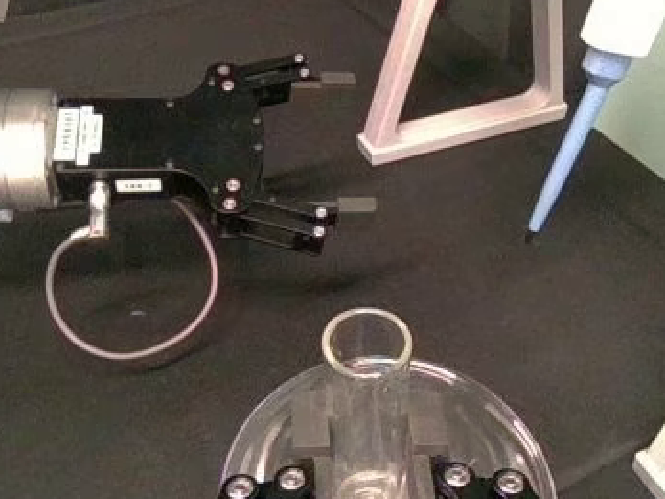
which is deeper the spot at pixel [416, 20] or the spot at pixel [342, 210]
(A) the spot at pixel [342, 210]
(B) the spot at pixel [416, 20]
B

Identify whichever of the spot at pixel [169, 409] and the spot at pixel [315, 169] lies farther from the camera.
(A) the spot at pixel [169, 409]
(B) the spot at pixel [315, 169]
B

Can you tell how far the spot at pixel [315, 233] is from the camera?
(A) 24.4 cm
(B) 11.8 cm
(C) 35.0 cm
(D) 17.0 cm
C

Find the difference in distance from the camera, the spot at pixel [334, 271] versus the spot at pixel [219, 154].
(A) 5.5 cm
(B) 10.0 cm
B

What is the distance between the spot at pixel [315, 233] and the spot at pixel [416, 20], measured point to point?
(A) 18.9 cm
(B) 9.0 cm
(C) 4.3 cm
A

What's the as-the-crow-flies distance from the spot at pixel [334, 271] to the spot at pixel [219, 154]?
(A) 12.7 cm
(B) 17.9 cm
A

